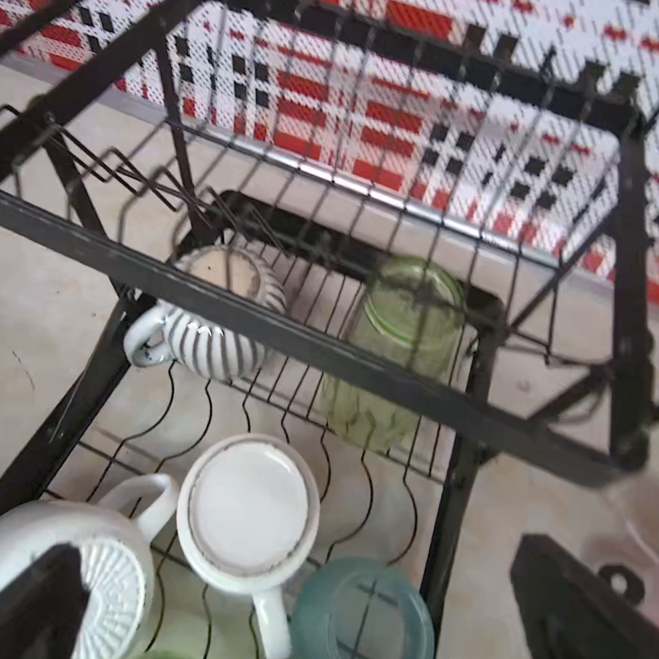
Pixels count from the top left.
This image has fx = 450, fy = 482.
**Question:** If a tag for the gripper must sit beside it facing the mug at (222, 355), should it go on the gripper's right or left side?
**Answer:** Left.

**Question:** Which side of the photo is the mug at (222, 355) on, left or right?
**Answer:** Left.

**Question:** Does the teal tumbler at (360, 619) miss out on being the more distant of it and the mug at (222, 355) from the lens?
**Answer:** Yes.

**Question:** Would the white cup at (249, 491) have to move rightward in the image to sit directly above or below the teal tumbler at (360, 619)?
**Answer:** Yes.

**Question:** If the picture loses rows of pixels from its bottom, does the mug at (222, 355) outlast the white cup at (249, 491)?
**Answer:** Yes.

**Question:** If the white cup at (249, 491) tows the teal tumbler at (360, 619) behind it, which way is the pair heading in the image, left or right?
**Answer:** Left.

